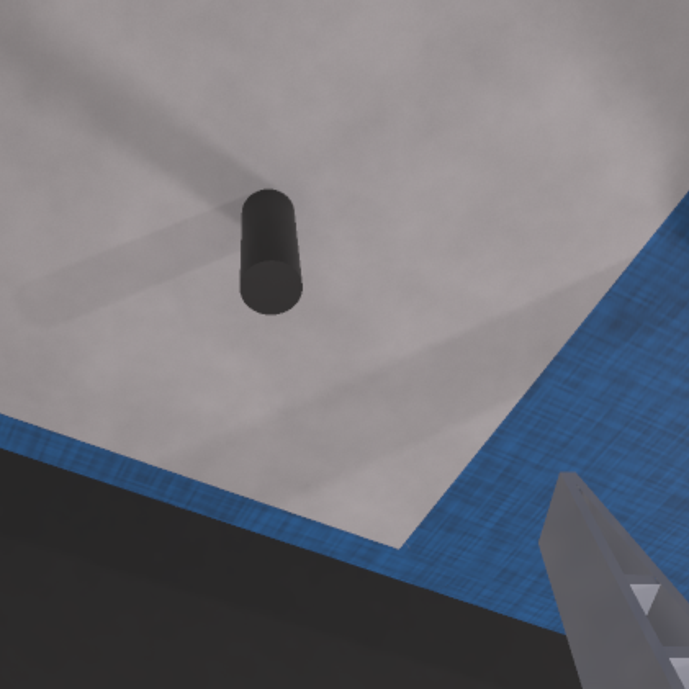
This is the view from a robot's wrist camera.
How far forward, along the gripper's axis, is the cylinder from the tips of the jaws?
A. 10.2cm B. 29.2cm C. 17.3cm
C. 17.3cm
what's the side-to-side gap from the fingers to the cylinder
0.3cm to the right.
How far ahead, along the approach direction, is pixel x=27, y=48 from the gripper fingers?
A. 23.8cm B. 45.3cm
A. 23.8cm
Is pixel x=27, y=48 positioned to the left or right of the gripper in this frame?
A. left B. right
A. left
